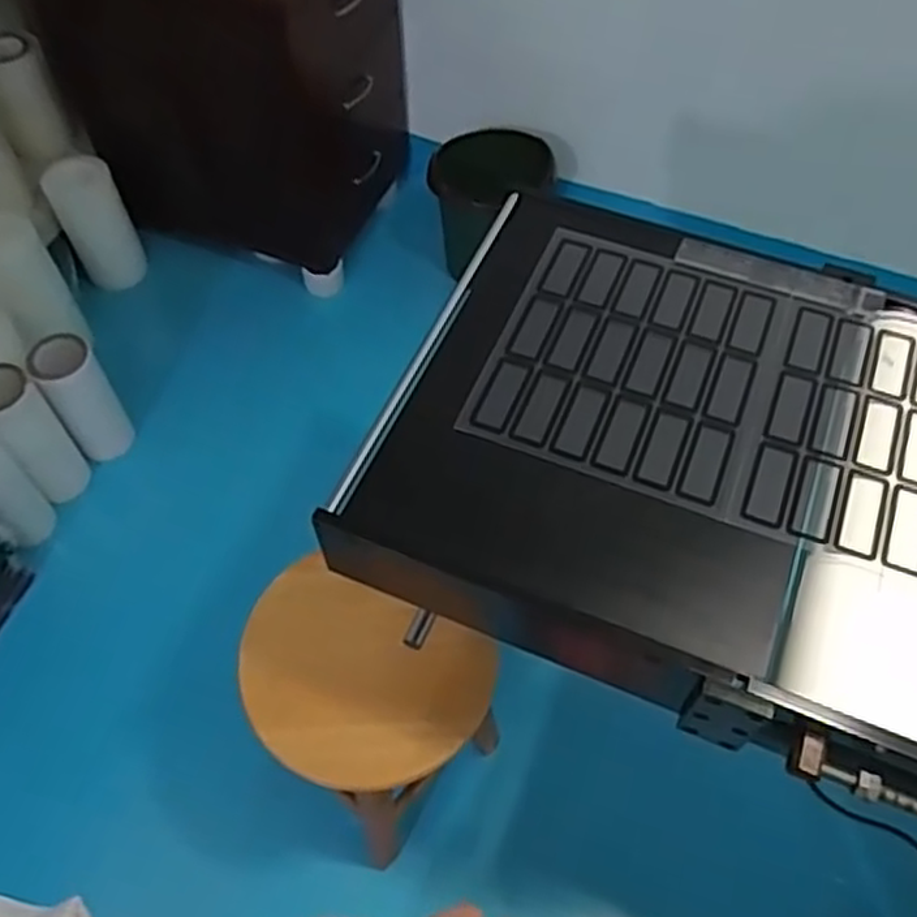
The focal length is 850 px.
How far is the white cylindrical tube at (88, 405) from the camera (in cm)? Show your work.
Edges: (44, 338), (123, 454)
Actual size ≈ 26.1 cm
Size in the image = sqrt((123 - 44)^2 + (454 - 338)^2) = 140 px
Depth = focal length * actual size / size in the image = 850 * 26.1 / 140 = 158.5 cm
